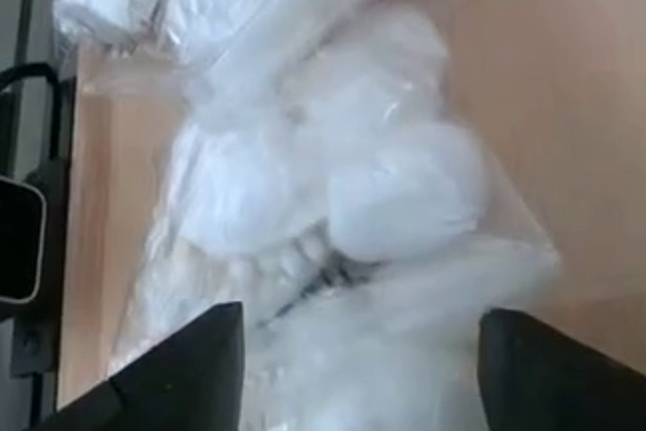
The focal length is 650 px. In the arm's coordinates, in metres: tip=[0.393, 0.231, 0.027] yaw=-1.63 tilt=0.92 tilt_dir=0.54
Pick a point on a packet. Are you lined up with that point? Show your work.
Packet: pixel (347, 286)
Spot straight below the gripper: (401, 336)
Offset right in the picture ≈ -0.009 m
Offset up in the picture ≈ 0.011 m
Picture right, in the arm's axes = (cos(yaw), sin(yaw)) = (cos(-1.63), sin(-1.63)) = (-0.059, -0.998)
Picture up, in the arm's axes = (-sin(yaw), cos(yaw)) = (0.998, -0.059)
Move = offset right * picture right + offset up * picture up = -0.009 * (-0.059, -0.998) + 0.011 * (0.998, -0.059) = (0.012, 0.008) m
New position = tip + move = (0.393, 0.231) + (0.012, 0.008) = (0.405, 0.239) m
Distance to move = sqrt(0.012^2 + 0.008^2) = 0.014 m
Lined up (within 0.02 m)? 0.014 < 0.02, so yes
